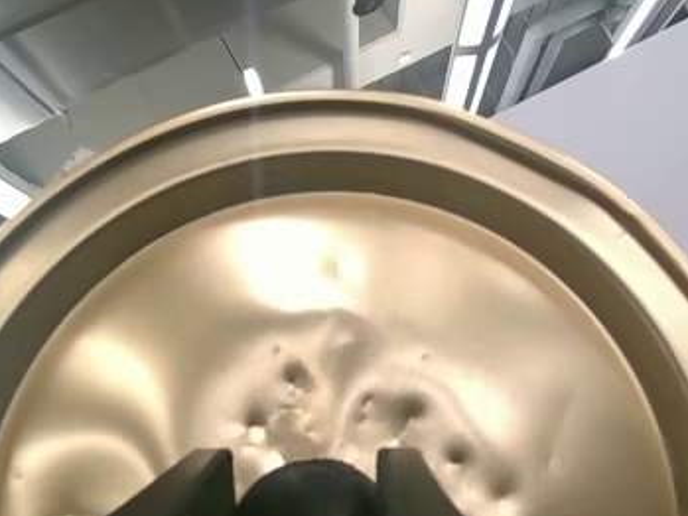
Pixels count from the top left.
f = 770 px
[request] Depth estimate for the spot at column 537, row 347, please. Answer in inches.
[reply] 5.8 in
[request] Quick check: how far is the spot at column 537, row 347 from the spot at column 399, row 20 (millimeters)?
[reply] 3040 mm
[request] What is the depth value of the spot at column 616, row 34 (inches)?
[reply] 129.7 in
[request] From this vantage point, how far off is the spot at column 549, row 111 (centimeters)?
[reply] 37.0 cm
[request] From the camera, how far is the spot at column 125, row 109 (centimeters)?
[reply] 240.0 cm
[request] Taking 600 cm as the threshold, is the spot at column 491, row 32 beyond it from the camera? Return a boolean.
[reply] false
